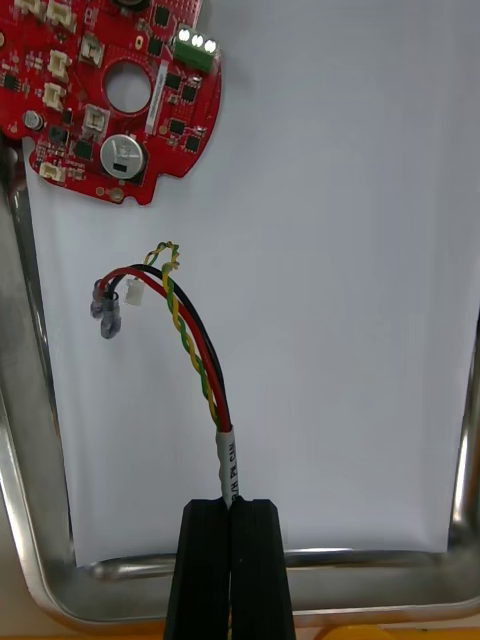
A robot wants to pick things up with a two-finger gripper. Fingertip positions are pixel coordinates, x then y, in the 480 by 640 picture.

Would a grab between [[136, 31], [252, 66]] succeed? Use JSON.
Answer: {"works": true}

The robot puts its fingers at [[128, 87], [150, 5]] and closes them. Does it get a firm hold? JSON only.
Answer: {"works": false, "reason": "misses"}

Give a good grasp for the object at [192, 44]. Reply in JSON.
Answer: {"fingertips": [[185, 95], [208, 4]]}

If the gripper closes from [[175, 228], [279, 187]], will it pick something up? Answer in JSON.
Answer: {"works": false, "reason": "misses"}

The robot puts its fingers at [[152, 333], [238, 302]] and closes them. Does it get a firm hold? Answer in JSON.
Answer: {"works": true}

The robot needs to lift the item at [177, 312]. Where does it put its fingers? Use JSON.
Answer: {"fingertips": [[150, 338], [244, 305]]}

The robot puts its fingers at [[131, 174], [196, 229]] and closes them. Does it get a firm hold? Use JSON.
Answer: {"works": false, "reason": "finger_hits_object"}

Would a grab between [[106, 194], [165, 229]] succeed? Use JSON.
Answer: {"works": false, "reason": "slips"}

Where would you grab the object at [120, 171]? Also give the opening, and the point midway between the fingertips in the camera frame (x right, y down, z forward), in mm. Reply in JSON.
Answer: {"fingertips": [[104, 200], [146, 114]], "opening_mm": 39, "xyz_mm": [-44, -66, 161]}

